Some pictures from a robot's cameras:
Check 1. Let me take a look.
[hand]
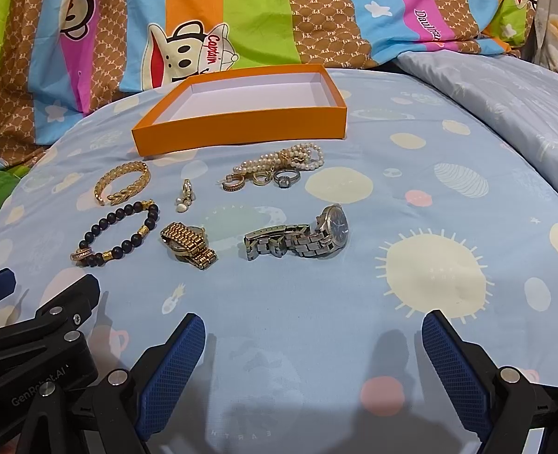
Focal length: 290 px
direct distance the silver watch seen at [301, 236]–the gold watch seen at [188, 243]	6.5 centimetres
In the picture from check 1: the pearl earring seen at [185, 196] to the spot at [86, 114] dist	61.2 centimetres
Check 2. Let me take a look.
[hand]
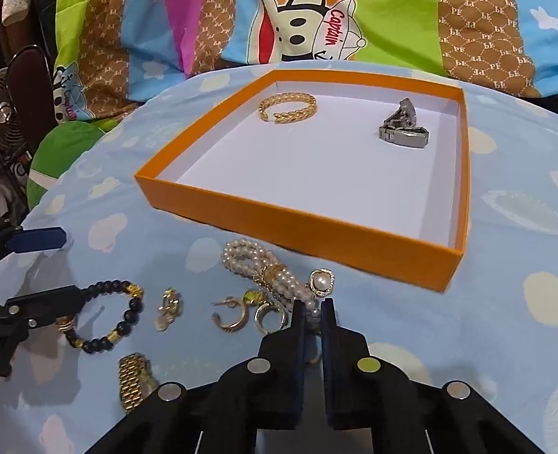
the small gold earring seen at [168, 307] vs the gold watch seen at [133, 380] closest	the gold watch
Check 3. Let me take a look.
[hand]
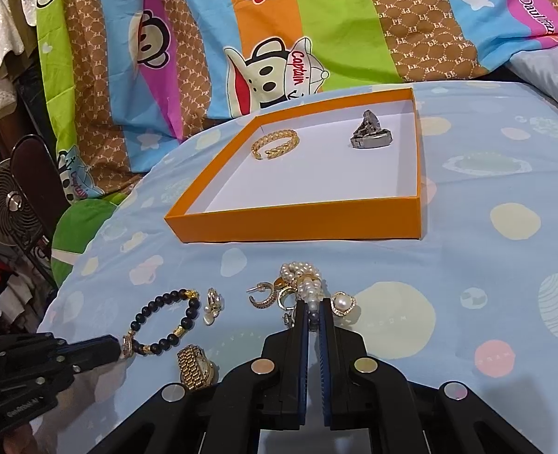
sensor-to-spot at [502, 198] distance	15.1 centimetres
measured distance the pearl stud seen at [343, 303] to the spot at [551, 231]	13.8 centimetres
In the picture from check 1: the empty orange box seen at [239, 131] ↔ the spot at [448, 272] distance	20.6 centimetres
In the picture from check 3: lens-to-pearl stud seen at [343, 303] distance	13.3 centimetres
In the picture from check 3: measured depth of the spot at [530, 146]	17.3 centimetres
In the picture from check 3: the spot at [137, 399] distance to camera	15.4 centimetres
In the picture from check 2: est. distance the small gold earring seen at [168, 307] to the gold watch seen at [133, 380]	4.6 centimetres
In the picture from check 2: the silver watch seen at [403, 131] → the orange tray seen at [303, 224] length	13.0 centimetres
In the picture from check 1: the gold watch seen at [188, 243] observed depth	16.1 centimetres
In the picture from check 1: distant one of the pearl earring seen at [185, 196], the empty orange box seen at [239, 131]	the empty orange box
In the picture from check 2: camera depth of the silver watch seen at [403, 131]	20.0 centimetres
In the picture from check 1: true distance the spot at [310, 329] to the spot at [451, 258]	9.4 centimetres
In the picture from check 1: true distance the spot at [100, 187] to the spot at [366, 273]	25.0 centimetres
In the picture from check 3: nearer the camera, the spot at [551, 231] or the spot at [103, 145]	the spot at [551, 231]
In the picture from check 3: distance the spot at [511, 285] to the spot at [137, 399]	24.0 centimetres
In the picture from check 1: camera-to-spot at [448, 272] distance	14.1 centimetres
